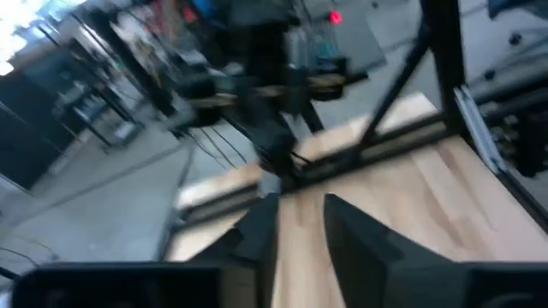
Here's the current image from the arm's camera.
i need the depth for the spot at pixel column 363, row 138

68.1 cm.

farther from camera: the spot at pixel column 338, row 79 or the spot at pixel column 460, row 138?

The spot at pixel column 460, row 138.

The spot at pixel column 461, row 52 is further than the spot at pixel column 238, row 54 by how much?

17.6 cm.

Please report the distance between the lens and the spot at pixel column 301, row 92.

28.7 cm.

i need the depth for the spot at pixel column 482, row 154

53.5 cm.

